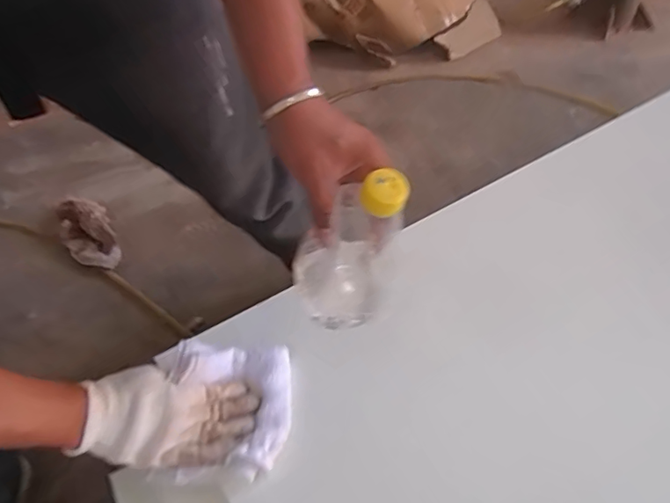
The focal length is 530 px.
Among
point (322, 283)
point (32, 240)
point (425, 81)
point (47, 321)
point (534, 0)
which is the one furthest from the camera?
point (534, 0)

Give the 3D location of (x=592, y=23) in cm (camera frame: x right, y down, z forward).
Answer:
(84.5, -74.5, 173.1)

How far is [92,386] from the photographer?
21.04 inches

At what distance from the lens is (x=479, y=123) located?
1.429 meters

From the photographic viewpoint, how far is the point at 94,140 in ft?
4.773

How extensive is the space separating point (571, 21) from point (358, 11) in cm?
74.8

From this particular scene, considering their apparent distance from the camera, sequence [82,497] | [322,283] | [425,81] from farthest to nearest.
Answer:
[425,81]
[82,497]
[322,283]

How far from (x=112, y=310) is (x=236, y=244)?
0.884 ft

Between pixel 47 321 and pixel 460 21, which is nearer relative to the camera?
pixel 47 321

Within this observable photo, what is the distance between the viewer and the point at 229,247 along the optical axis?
1.052 meters

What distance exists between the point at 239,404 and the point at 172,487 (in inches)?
4.21

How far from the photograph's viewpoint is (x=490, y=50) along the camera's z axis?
1661 mm

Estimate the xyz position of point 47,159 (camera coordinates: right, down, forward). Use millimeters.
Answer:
(-715, -226, 1386)

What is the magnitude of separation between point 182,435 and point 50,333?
58.8cm

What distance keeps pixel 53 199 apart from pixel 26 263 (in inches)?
9.37

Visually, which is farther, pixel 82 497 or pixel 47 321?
pixel 47 321

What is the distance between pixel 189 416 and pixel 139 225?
0.675m

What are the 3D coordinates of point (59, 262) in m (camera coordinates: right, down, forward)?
(-0.578, 0.026, 1.151)

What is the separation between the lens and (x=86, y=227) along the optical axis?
1122 mm

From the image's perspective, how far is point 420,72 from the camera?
1636 millimetres

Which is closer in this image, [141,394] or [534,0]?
[141,394]

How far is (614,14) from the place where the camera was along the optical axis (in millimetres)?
1668

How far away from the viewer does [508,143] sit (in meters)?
1.347
